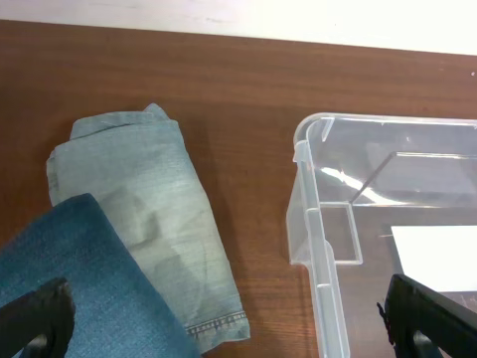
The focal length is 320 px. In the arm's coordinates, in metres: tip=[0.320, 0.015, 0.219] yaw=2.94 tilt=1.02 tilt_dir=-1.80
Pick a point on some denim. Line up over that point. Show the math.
Denim: pixel (69, 247)
Going straight down, the gripper lands at: (218, 353)
Offset right in the picture ≈ -0.112 m
Offset up in the picture ≈ 0.061 m
Picture right, in the arm's axes = (cos(yaw), sin(yaw)) = (cos(2.94), sin(2.94)) = (-0.980, 0.200)
Picture up, in the arm's axes = (-sin(yaw), cos(yaw)) = (-0.200, -0.980)
Move = offset right · picture right + offset up · picture up = -0.112 · (-0.980, 0.200) + 0.061 · (-0.200, -0.980) = (0.098, -0.082) m
Target = tip + move = (0.320, 0.015) + (0.098, -0.082) = (0.418, -0.067) m
Distance to move = √(0.098² + (-0.082)²) = 0.128 m
Lined up to begin with (within 0.02 m)? 0.128 ≥ 0.02, so no
